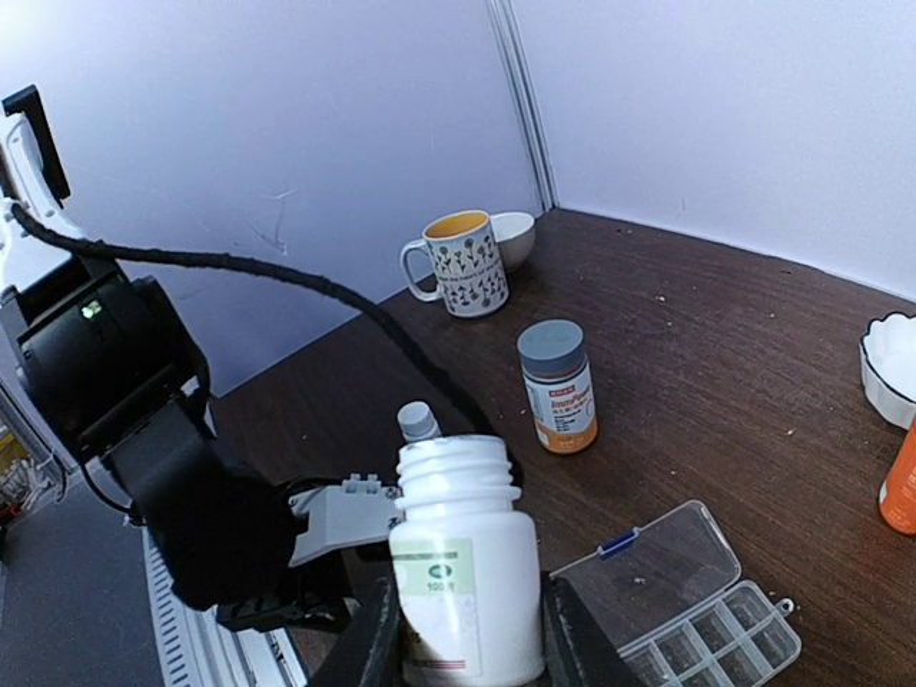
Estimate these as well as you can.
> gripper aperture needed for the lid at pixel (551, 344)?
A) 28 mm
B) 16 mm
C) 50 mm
C)
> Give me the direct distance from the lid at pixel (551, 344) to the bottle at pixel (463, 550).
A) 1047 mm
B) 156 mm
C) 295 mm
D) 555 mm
C)
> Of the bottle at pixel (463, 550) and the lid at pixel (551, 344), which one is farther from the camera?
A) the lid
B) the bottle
A)
